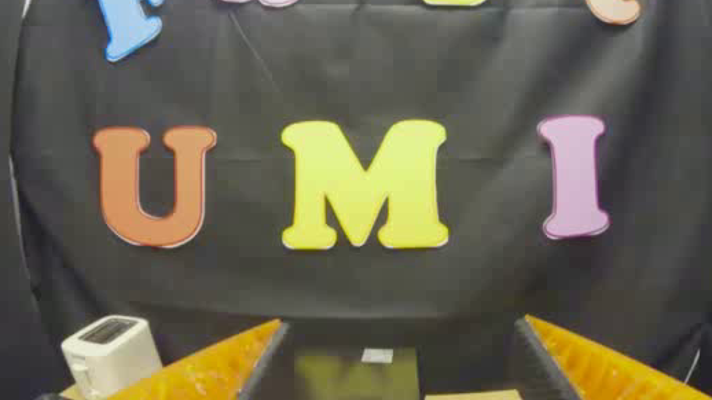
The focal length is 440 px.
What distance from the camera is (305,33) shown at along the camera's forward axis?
90.3 centimetres

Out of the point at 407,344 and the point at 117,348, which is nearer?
the point at 117,348

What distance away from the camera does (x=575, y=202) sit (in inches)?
33.56

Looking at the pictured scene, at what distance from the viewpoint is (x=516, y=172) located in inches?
34.53

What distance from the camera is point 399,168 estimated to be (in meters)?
0.912

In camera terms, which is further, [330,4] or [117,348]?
[330,4]

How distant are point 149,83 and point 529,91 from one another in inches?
34.02

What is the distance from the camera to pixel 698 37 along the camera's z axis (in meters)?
0.767

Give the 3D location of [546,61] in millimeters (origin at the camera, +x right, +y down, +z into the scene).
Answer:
(408, -339, 848)

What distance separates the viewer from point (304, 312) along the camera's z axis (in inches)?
36.11

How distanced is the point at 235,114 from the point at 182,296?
48.0 centimetres

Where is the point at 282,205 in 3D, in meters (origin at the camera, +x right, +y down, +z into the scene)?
(-0.155, 0.015, 0.927)

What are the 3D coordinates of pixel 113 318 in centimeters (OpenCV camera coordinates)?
(-56.6, 32.7, 87.9)

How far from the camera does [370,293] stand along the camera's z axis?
0.910 metres

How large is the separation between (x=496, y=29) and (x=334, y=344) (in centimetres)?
86.3

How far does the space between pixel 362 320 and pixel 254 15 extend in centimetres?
80.2

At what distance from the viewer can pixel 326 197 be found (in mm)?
923

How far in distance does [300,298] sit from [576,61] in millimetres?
847

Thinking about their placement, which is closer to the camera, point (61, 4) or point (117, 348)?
point (117, 348)

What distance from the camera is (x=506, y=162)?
34.73 inches

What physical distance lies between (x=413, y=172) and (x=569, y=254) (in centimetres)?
40.0
